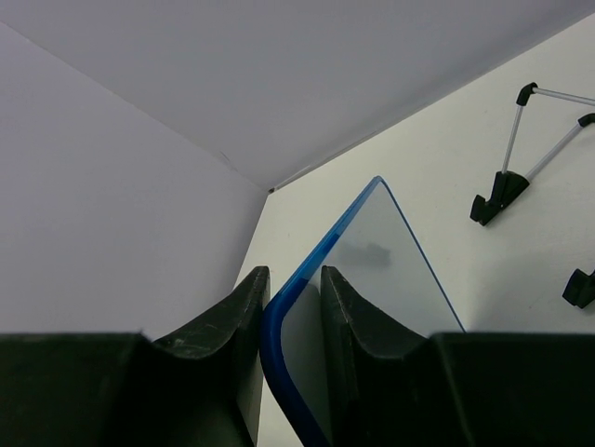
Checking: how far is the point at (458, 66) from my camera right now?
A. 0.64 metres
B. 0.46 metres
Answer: A
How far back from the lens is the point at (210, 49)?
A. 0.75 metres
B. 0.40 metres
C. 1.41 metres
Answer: A
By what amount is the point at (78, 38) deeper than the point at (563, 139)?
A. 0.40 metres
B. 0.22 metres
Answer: A
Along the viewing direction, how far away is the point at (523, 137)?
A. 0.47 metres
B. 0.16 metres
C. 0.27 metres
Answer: A
